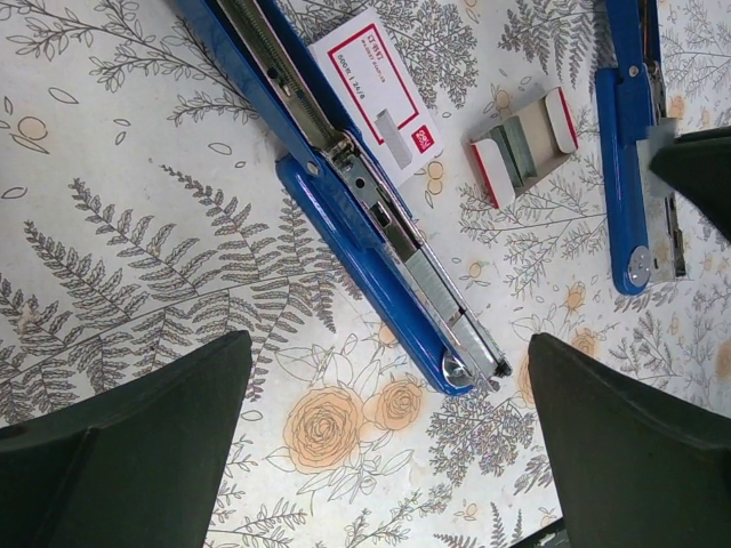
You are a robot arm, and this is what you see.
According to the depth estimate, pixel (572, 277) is 12 inches from the camera.
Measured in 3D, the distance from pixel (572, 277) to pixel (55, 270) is 11 inches.
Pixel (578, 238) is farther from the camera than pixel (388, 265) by 4 inches.
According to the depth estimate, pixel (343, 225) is 8 inches from the camera.
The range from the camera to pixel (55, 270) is 7 inches.
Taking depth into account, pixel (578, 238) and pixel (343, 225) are 7 inches apart.
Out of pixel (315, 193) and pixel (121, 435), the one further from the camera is pixel (315, 193).
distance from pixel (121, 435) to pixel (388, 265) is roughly 6 inches
